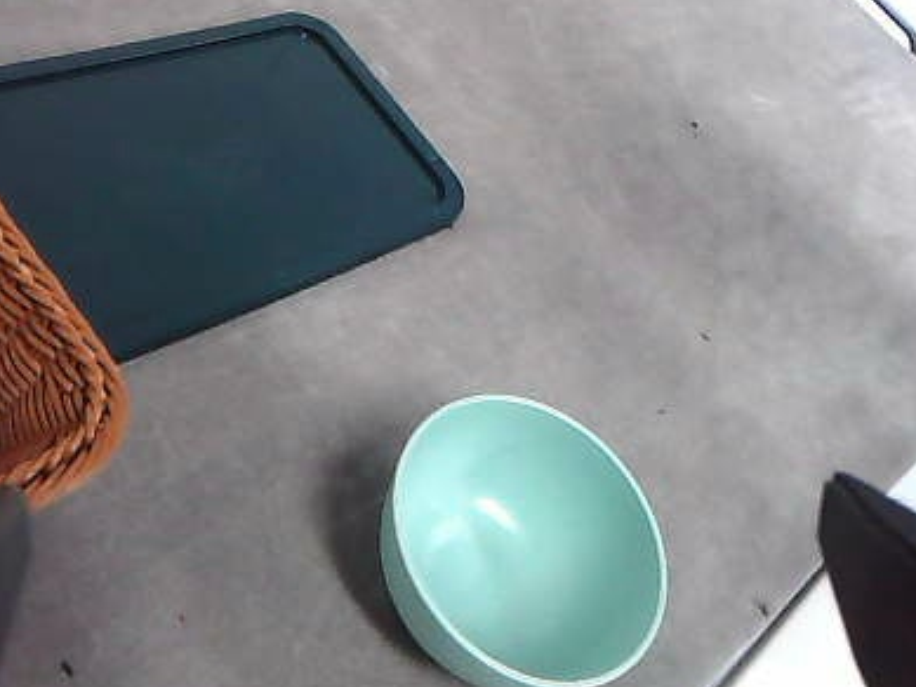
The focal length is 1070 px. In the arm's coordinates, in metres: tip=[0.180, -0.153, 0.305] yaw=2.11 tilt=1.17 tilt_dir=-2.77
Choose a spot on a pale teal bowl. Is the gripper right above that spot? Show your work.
Pale teal bowl: at (523, 547)
Where the gripper would land: below the image
Error right in the image ≈ 0.151 m
Error up in the image ≈ 0.171 m
Image right, in the arm's axes = (cos(yaw), sin(yaw)) = (cos(2.11), sin(2.11)) = (-0.513, 0.858)
Image up, in the arm's axes = (-sin(yaw), cos(yaw)) = (-0.858, -0.513)
Move = error right × image right + error up × image up = 0.151 × (-0.513, 0.858) + 0.171 × (-0.858, -0.513) = (-0.224, 0.042) m
New position = tip + move = (0.180, -0.153) + (-0.224, 0.042) = (-0.044, -0.111) m
Distance to move = √((-0.224)² + 0.042²) = 0.228 m
Lined up (within 0.02 m)? 0.228 ≥ 0.02, so no
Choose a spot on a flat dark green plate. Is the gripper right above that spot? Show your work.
Flat dark green plate: at (180, 170)
Where the gripper would land: below the image
Error right in the image ≈ -0.029 m
Error up in the image ≈ 0.332 m
Image right, in the arm's axes = (cos(yaw), sin(yaw)) = (cos(2.11), sin(2.11)) = (-0.513, 0.858)
Image up, in the arm's axes = (-sin(yaw), cos(yaw)) = (-0.858, -0.513)
Move = error right × image right + error up × image up = -0.029 × (-0.513, 0.858) + 0.332 × (-0.858, -0.513) = (-0.270, -0.195) m
New position = tip + move = (0.180, -0.153) + (-0.270, -0.195) = (-0.090, -0.348) m
Distance to move = √((-0.270)² + (-0.195)²) = 0.333 m
Lined up (within 0.02 m)? 0.333 ≥ 0.02, so no
